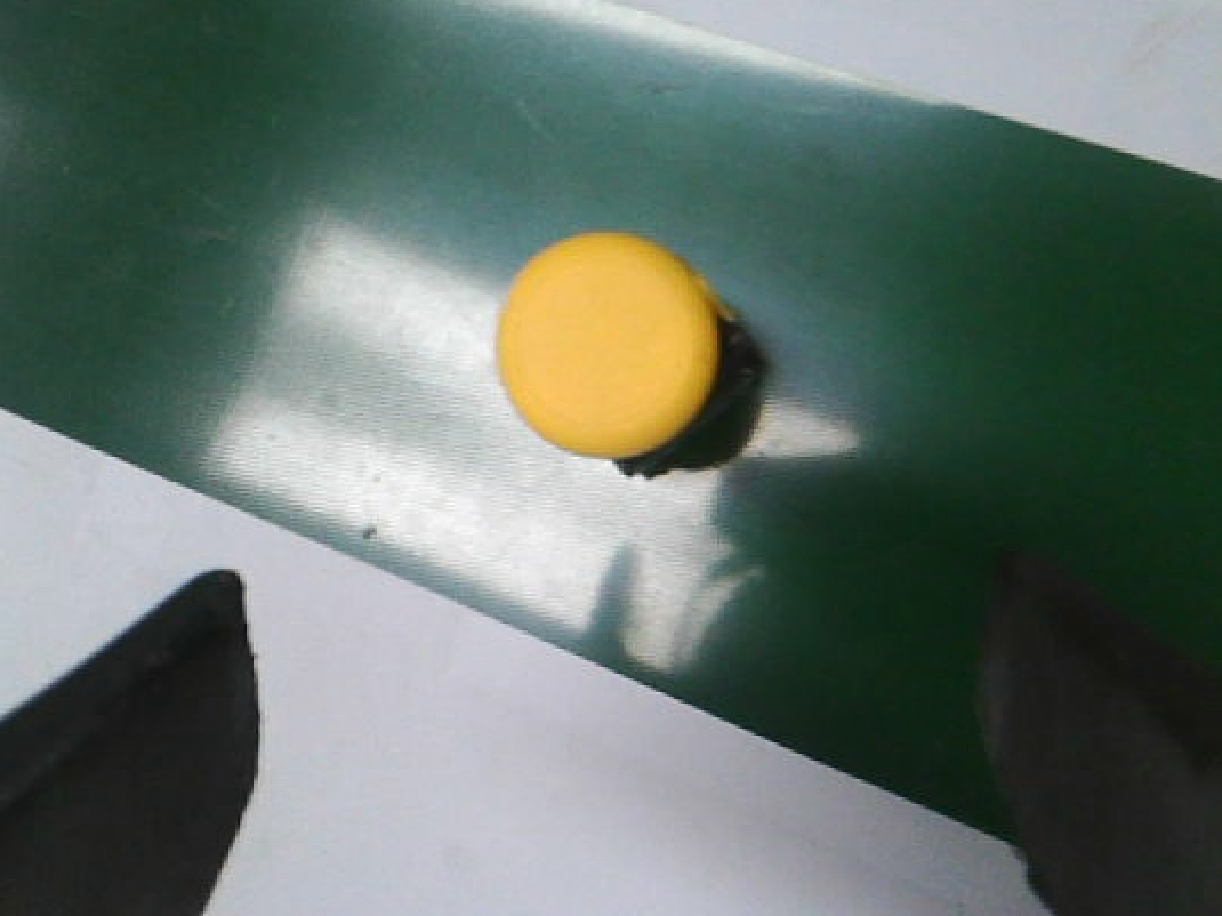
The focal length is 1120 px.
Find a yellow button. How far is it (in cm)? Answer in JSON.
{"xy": [611, 323], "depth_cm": 13.0}
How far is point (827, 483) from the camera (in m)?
0.25
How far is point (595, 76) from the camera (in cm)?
27.0
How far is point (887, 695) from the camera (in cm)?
24.2
